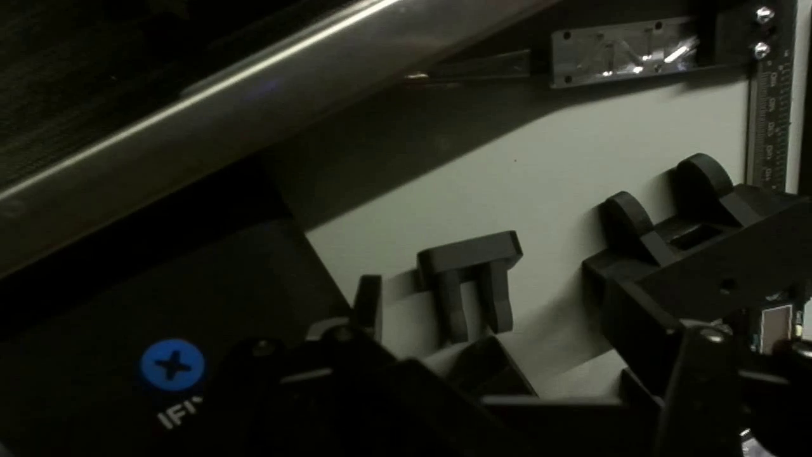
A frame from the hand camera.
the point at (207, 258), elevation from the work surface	3.1 centimetres.
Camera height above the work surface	19.0 centimetres.
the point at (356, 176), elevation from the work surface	0.0 centimetres.
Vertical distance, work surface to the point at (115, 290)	3.4 centimetres.
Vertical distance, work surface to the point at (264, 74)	7.5 centimetres.
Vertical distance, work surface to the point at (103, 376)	3.5 centimetres.
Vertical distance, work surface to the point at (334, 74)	7.4 centimetres.
